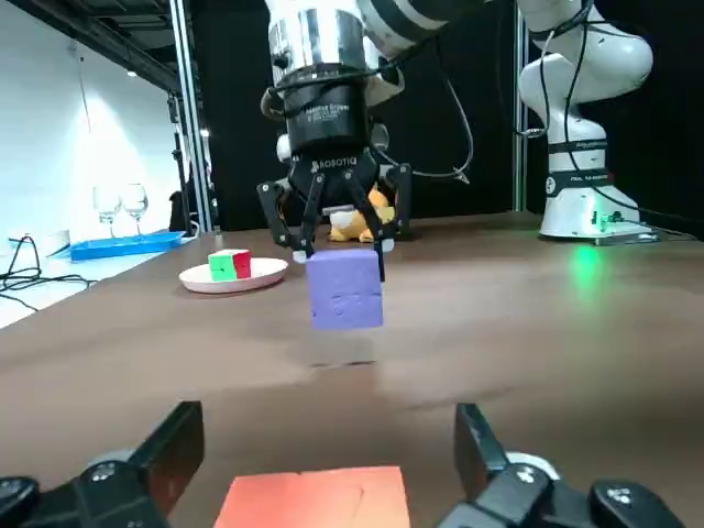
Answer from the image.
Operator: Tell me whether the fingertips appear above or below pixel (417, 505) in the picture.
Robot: above
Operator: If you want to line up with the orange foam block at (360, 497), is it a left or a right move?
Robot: right
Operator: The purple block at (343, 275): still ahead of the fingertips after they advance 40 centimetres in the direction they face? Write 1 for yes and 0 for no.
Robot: 0
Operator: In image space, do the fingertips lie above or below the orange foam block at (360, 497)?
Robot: above
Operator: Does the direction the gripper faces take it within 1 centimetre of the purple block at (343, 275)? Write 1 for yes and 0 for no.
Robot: 0
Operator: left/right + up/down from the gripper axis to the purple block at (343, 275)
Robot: left 0.2 centimetres and up 2.5 centimetres
